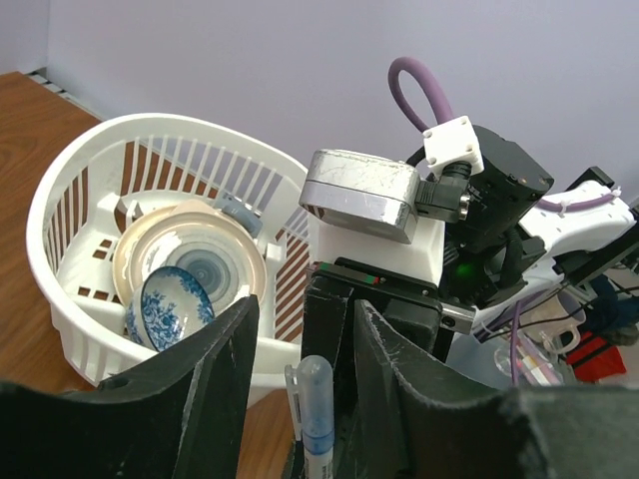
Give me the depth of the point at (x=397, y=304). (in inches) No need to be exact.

Approx. 7 inches

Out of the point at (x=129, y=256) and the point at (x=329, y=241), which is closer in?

The point at (x=329, y=241)

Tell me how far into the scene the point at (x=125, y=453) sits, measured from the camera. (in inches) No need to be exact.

Approx. 2 inches

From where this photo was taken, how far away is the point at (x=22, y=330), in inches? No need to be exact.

Approx. 17 inches

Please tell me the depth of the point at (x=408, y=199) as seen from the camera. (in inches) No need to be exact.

Approx. 5 inches

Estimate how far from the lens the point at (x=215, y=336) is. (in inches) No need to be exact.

Approx. 4 inches

